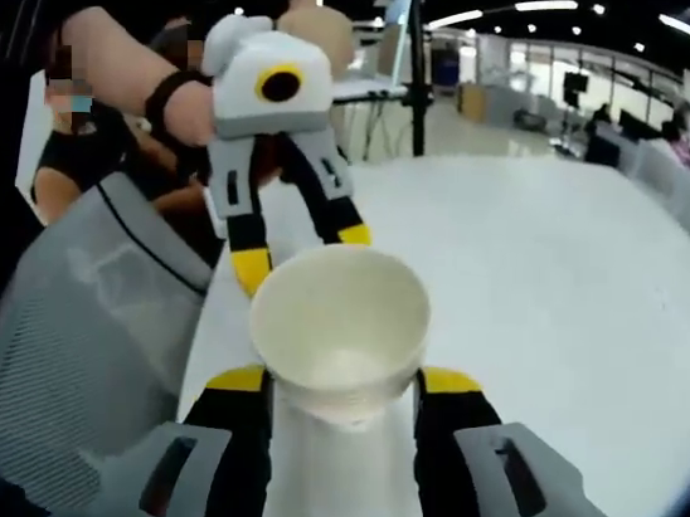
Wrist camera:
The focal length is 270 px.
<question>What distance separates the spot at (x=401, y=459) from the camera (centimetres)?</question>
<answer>13.2 cm</answer>
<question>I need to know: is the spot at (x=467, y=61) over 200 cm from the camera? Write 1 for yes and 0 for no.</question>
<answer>1</answer>
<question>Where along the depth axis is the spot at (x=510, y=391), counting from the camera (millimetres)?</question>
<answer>155 mm</answer>
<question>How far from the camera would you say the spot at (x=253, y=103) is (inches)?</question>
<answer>5.4 in</answer>
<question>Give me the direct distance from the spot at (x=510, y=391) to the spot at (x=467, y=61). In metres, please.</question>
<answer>5.641 m</answer>
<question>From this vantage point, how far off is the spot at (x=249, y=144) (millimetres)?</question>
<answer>166 mm</answer>
